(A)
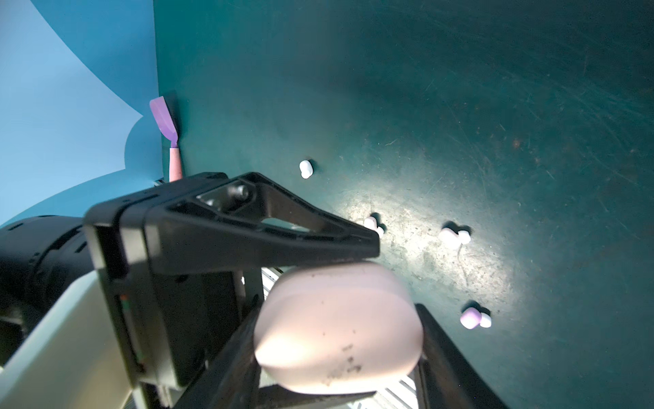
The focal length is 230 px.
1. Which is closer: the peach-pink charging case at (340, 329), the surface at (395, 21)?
peach-pink charging case at (340, 329)
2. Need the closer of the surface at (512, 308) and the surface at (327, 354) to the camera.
surface at (327, 354)
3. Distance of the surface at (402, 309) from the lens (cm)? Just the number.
7.9
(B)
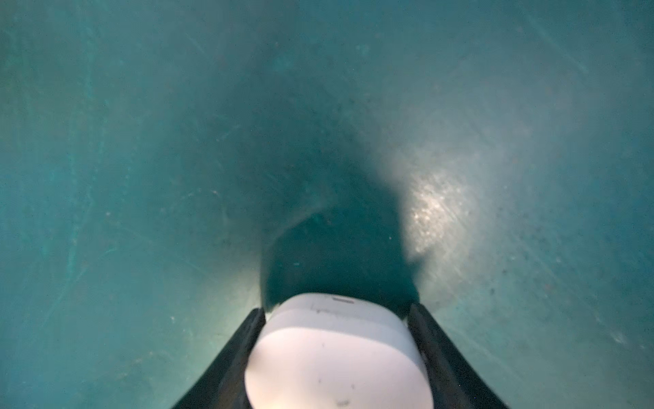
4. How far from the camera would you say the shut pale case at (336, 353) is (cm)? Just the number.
7.1
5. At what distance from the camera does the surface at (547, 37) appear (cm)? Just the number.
6.8
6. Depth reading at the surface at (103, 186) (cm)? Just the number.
8.8
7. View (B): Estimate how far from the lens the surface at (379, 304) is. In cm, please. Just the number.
9.6
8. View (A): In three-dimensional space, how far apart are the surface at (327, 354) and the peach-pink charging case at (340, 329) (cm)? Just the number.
0.8
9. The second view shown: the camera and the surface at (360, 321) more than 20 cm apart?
No.
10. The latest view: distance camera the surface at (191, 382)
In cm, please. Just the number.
11.5
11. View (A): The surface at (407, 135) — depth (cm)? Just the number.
24.7
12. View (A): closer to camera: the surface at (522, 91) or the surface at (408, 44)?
surface at (522, 91)
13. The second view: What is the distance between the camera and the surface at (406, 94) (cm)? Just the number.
7.4
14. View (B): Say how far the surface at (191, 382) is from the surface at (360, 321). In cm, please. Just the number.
10.1
